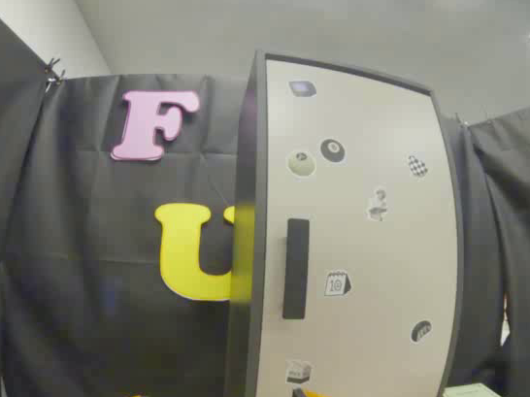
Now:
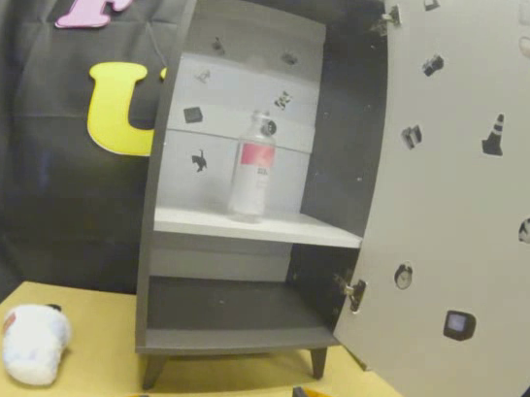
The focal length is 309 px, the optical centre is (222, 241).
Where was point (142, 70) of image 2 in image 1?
[205, 211]
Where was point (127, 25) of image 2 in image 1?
[182, 158]
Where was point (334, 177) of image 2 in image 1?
hidden
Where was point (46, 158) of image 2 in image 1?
[123, 300]
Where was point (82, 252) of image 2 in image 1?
[165, 386]
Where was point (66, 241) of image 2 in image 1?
[149, 376]
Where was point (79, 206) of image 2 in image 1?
[160, 345]
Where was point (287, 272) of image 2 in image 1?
hidden
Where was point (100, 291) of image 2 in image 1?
out of view
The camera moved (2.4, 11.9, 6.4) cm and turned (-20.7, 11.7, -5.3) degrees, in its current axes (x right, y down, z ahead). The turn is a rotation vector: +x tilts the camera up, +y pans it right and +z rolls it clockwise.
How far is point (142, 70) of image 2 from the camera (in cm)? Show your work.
Match in image 1: (205, 211)
Lens distortion: too large to triangulate
Estimated depth ≈ 73.5 cm
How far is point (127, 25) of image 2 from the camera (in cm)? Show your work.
Match in image 1: (182, 158)
Lens distortion: too large to triangulate
Estimated depth ≈ 69.2 cm
